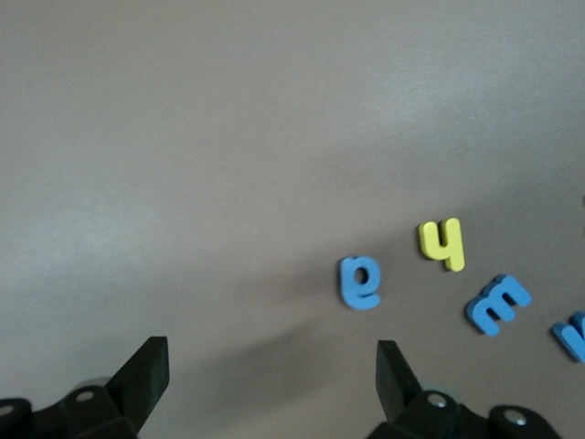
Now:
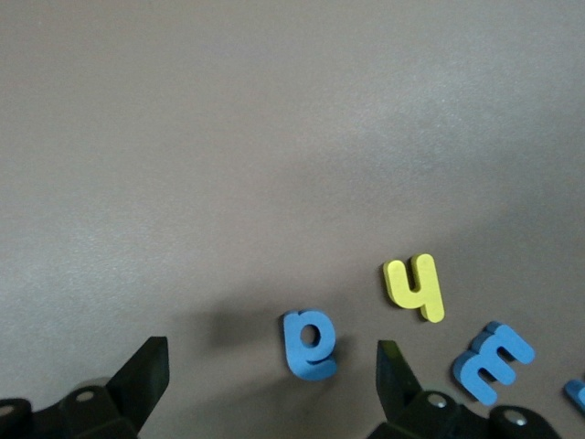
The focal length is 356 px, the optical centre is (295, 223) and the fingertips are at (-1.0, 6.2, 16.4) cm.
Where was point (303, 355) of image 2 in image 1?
[355, 290]
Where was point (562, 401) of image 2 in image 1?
[550, 338]
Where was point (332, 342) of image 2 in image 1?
[377, 282]
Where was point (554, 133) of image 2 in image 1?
[563, 129]
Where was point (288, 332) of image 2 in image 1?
[344, 272]
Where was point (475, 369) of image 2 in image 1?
[484, 308]
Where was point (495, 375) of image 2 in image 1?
[499, 314]
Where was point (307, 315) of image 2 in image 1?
[359, 260]
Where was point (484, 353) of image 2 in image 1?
[492, 297]
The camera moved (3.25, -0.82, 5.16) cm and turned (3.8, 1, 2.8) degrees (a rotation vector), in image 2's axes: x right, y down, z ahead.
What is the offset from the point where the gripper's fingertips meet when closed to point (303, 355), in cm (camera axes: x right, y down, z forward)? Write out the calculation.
Same point in image 1: (355, 290)
Lens distortion: small
Without the rotation = (355, 290) rotated by (-3.8, -1, -2.8) degrees = (353, 312)
Parallax in x = 353 - 303 = 50 px
Pixels from centre = 353 - 295 = 58 px
Depth = (focal length · move right - pixels from centre · move ahead) / parallax = (356 · 3.25 - 58 · 5.16) / 50 = (1157 - 299.28) / 50 = 857.72 / 50 = 17.2 cm
Right of the camera = (x - centre x) · depth / focal length = (303 - 295) · 17.2 / 356 = 0.4 cm
Down from the camera = (y - centre y) · depth / focal length = (355 - 223) · 17.2 / 356 = 6.4 cm
Offset = (right, down, depth) - fingertips = (0.4, 6.4, 17.2) - (-1.0, 6.2, 16.4) = (1.4, 0.2, 0.8) cm
Between the fingers? maybe
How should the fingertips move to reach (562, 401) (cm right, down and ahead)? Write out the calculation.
Same point in image 1: (550, 338)
Lens distortion: small
Without the rotation = (550, 338) rotated by (-3.8, -1, -2.8) degrees = (552, 350)
Parallax in y = 350 - 401 = -51 px
Pixels from centre = 350 - 223 = 127 px
Depth = (focal length · move down - pixels from centre · move ahead) / parallax = (356 · (-0.82) - 127 · 5.16) / (-51) = (-291.92 - 655.32) / (-51) = -947.24 / (-51) = 18.6 cm
Right of the camera ≈ 14.1 cm
Down from the camera ≈ 9.4 cm
Offset = (right, down, depth) - fingertips = (14.1, 9.4, 18.6) - (-1.0, 6.2, 16.4) = (15.1, 3.2, 2.2) cm
Between the fingers? no
